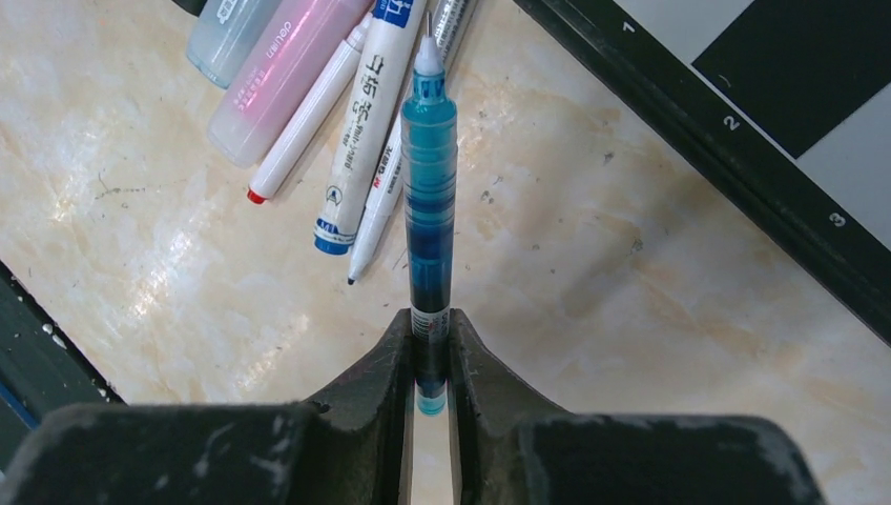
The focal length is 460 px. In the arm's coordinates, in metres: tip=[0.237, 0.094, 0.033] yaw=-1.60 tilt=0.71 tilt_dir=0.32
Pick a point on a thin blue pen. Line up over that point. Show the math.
Thin blue pen: pixel (428, 107)
Going straight down, the gripper lands at: (451, 298)
Gap right in the picture ≈ 0.017 m, after correcting for the viewing angle (in raw pixels, the point is left of the landing spot)
Gap up in the picture ≈ 0.060 m
Picture right, in the arm's axes = (cos(yaw), sin(yaw)) = (cos(-1.60), sin(-1.60)) = (-0.029, -1.000)
Picture up, in the arm's axes = (-sin(yaw), cos(yaw)) = (1.000, -0.029)
Move = gap right × picture right + gap up × picture up = 0.017 × (-0.029, -1.000) + 0.060 × (1.000, -0.029) = (0.060, -0.019) m
Goal = tip + move = (0.237, 0.094) + (0.060, -0.019) = (0.297, 0.075) m
Distance to move = √(0.060² + (-0.019)²) = 0.063 m
Already lined up (within 0.02 m)? 0.063 ≥ 0.02, so no
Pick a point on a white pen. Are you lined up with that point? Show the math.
White pen: pixel (357, 165)
Going straight down, the gripper lands at: (451, 298)
Gap right in the picture ≈ -0.030 m
Gap up in the picture ≈ 0.048 m
Picture right, in the arm's axes = (cos(yaw), sin(yaw)) = (cos(-1.60), sin(-1.60)) = (-0.029, -1.000)
Picture up, in the arm's axes = (-sin(yaw), cos(yaw)) = (1.000, -0.029)
Move = gap right × picture right + gap up × picture up = -0.030 × (-0.029, -1.000) + 0.048 × (1.000, -0.029) = (0.049, 0.029) m
Goal = tip + move = (0.237, 0.094) + (0.049, 0.029) = (0.286, 0.123) m
Distance to move = √(0.049² + 0.029²) = 0.057 m
Lined up (within 0.02 m)? 0.057 ≥ 0.02, so no
